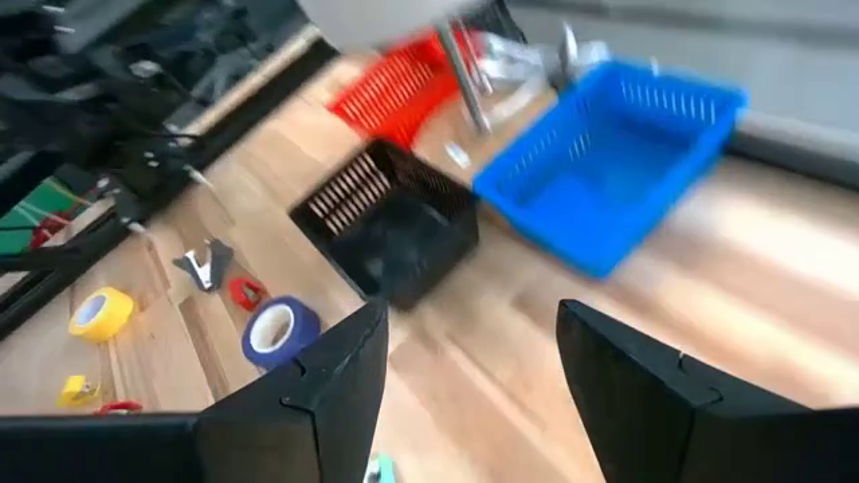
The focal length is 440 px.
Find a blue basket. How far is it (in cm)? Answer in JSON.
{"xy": [588, 179], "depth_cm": 34.0}
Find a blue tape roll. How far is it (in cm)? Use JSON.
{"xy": [282, 330], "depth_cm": 36.7}
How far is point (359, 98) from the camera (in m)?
0.481
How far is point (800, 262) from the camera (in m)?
0.252
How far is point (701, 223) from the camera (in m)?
0.289
